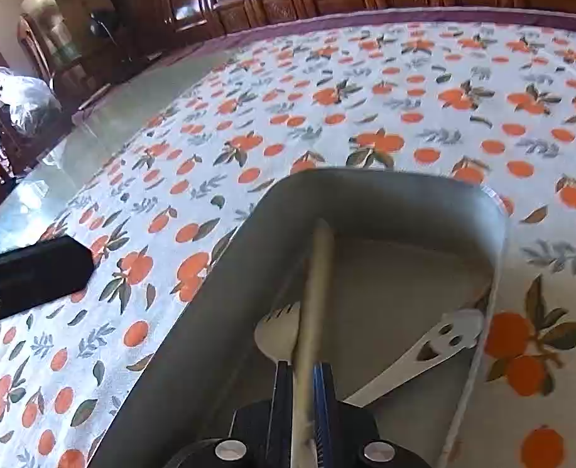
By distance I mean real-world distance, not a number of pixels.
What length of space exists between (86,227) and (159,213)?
0.113 m

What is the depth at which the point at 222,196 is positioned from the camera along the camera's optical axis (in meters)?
0.325

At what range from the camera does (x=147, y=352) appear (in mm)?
229

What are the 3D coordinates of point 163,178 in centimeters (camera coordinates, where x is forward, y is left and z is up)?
(39.4, 13.1, 6.1)

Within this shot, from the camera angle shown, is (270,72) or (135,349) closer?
(135,349)

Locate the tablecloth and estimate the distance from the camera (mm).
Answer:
(429,108), 324 mm

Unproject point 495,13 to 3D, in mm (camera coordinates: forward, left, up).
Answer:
(816, -547, 619)

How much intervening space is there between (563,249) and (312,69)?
0.395 meters

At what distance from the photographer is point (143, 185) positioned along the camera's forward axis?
1.314 feet

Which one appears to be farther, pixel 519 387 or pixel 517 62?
pixel 517 62

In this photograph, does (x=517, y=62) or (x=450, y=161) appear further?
(x=517, y=62)

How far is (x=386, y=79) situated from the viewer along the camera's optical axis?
0.395 metres

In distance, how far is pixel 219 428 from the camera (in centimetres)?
17.5

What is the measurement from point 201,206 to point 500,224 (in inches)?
9.57

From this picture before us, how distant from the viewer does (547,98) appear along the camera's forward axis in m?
0.288

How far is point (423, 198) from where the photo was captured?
7.35 inches

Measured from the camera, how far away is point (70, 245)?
118 millimetres

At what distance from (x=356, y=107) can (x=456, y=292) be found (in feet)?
0.781
